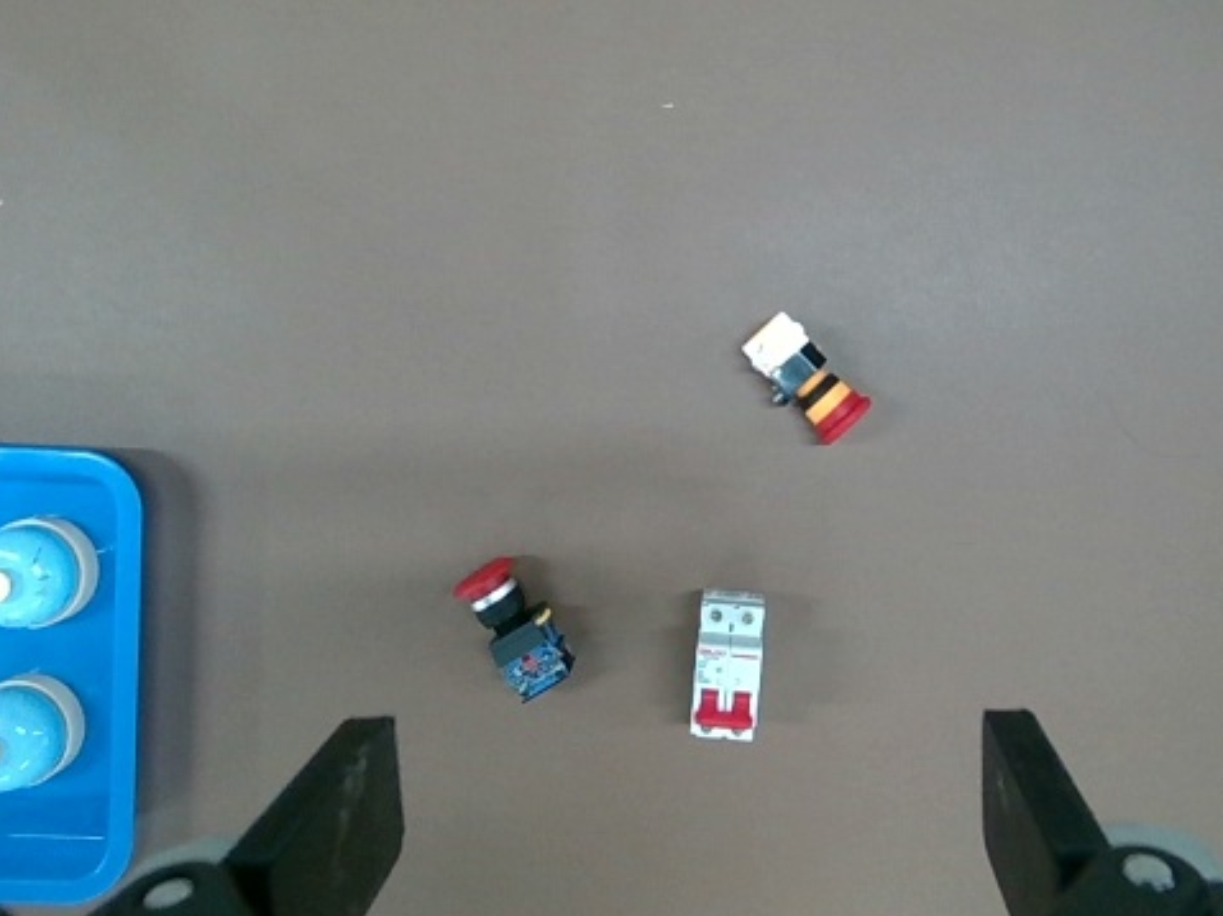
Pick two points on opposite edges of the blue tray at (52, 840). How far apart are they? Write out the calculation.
True size: about 26.4 cm
Opposite edges: (37, 449), (37, 901)
Size in the image = 901 - 449 = 452 px
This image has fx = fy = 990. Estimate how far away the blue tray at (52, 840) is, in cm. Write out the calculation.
Depth = focal length * true size / size in the image = 990 * 26.4 / 452 = 57.8 cm
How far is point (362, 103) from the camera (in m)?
0.588
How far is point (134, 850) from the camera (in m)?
0.599
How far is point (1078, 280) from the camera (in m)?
0.596
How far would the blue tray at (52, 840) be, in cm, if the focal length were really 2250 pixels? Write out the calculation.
Depth = focal length * true size / size in the image = 2250 * 26.4 / 452 = 131.4 cm
